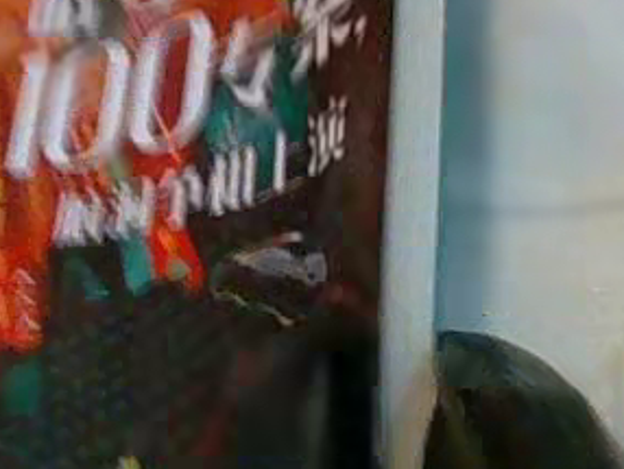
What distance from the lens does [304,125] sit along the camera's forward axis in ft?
0.405

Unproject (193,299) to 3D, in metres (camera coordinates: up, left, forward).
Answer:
(-0.009, 0.017, 0.125)

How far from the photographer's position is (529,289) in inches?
4.83

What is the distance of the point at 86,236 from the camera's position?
0.137 metres

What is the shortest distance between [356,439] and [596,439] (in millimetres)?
24

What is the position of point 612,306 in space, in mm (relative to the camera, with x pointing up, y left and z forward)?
(-10, -41, 120)

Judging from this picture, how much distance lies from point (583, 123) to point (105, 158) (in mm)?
74

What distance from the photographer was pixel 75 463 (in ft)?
0.398

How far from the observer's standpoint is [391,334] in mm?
98

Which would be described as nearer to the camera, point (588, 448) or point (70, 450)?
point (588, 448)

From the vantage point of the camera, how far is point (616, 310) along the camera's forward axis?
0.120 m

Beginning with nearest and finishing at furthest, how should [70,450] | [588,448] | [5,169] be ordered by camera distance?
1. [588,448]
2. [70,450]
3. [5,169]

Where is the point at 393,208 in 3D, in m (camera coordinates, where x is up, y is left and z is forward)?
(0.003, -0.010, 0.106)

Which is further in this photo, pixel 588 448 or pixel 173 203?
pixel 173 203

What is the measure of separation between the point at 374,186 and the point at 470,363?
3.1cm

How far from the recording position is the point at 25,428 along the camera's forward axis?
0.127 m

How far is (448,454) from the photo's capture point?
79 millimetres

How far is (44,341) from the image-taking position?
0.432ft

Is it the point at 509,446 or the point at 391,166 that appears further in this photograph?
the point at 391,166

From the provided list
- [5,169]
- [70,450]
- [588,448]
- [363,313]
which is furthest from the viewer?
[5,169]

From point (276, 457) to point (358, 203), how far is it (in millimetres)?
46

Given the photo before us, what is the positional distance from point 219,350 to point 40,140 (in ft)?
0.177

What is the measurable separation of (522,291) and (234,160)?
0.148ft
